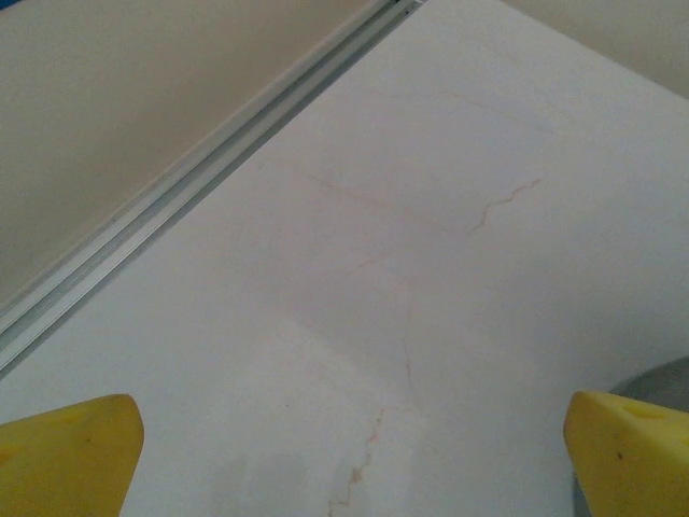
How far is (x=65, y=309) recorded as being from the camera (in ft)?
0.884

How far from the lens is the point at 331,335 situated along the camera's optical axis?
0.924ft

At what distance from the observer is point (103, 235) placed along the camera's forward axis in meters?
0.300

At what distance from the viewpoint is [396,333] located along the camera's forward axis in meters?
0.289

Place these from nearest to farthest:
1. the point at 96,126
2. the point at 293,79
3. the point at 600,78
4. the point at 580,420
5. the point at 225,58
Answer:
the point at 580,420
the point at 96,126
the point at 225,58
the point at 293,79
the point at 600,78

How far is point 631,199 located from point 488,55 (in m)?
0.201

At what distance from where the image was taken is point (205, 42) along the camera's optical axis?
0.320m

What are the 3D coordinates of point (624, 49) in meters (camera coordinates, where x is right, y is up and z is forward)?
(0.318, 0.237, 0.475)

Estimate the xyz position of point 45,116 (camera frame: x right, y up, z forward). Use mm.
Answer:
(-175, 82, 245)

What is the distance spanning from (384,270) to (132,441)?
9.11 inches

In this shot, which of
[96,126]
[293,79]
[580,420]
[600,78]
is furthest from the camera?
[600,78]

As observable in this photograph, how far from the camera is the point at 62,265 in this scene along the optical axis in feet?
0.949

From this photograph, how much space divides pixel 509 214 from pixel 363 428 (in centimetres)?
20.7

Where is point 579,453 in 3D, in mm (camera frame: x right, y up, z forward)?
(50, -41, 89)

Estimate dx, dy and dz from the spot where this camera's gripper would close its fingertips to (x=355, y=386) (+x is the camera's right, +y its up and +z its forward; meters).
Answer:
(0.005, -0.047, 0.176)

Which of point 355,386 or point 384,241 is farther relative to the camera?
point 384,241

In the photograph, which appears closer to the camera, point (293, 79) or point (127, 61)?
point (127, 61)

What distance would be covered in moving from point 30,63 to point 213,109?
162 mm

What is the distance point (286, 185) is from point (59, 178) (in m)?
0.153

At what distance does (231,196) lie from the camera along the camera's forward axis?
0.319 metres

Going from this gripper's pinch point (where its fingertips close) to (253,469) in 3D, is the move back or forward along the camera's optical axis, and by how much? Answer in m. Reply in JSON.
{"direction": "forward", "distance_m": 0.147}

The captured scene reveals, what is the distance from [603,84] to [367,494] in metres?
0.457

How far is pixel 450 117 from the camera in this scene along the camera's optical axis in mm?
388

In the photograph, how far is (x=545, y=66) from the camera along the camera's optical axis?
0.442 meters

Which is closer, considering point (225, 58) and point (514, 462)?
point (514, 462)

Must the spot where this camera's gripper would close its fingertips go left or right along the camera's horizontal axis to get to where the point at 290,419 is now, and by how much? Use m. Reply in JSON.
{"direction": "left", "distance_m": 0.035}

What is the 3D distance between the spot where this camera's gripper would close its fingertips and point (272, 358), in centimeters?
18.5
